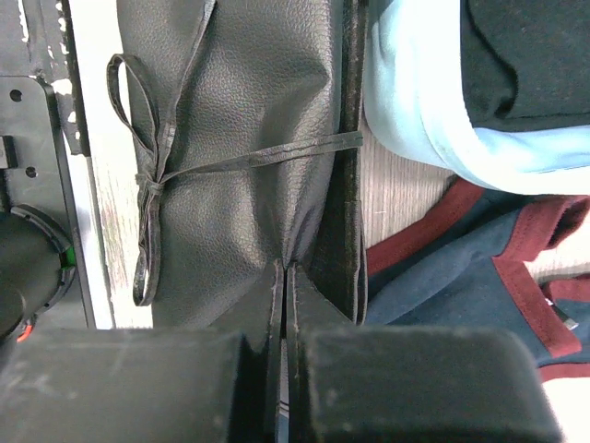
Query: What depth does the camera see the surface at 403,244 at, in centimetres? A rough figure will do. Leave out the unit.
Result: 24
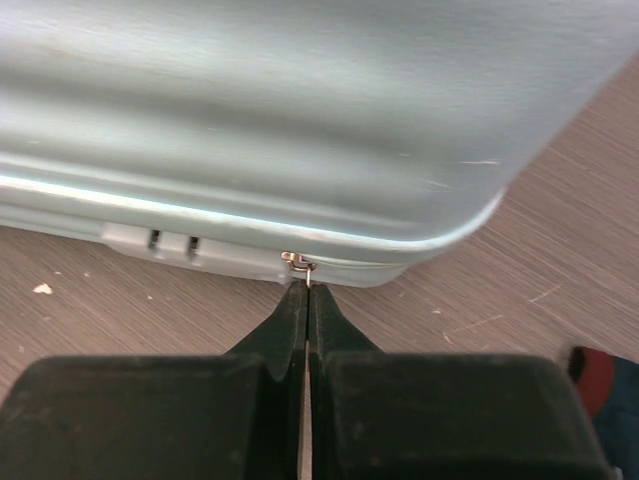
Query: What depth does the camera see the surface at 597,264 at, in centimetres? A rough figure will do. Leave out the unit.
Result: 28
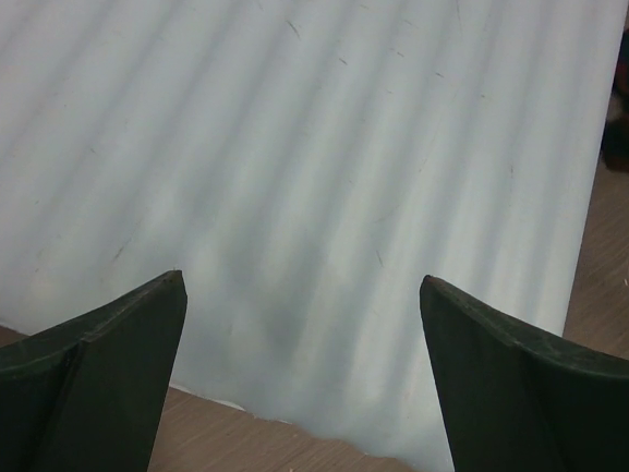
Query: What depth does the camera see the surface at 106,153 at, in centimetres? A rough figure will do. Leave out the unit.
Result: 20
